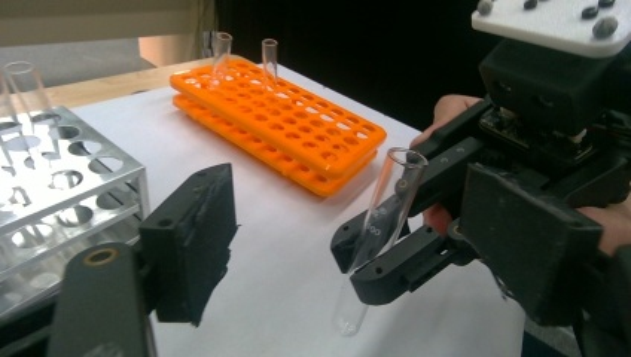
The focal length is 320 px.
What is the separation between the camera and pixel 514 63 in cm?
12.8

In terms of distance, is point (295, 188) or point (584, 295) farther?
point (295, 188)

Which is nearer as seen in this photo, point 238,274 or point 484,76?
point 484,76

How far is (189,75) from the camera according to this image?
391 millimetres

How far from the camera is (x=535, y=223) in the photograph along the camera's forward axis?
0.240 ft

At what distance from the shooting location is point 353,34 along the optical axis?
1159 millimetres

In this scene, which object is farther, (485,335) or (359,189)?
(359,189)

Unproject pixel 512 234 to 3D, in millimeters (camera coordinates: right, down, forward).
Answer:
(49, 14, 79)

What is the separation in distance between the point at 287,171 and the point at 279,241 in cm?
7.9

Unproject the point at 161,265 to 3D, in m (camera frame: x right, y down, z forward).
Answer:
(-0.032, 0.018, 0.066)

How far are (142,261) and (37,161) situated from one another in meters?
0.19

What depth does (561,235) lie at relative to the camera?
2.64 inches

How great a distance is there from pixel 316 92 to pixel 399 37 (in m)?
0.67

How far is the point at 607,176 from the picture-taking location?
12.6 cm

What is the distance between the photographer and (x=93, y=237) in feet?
0.71

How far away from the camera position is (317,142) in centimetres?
33.1

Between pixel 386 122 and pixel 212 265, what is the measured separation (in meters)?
0.46

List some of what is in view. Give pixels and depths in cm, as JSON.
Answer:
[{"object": "orange rack", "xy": [283, 127], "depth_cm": 34.0}, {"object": "metal tube rack", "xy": [60, 194], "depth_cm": 18.0}]
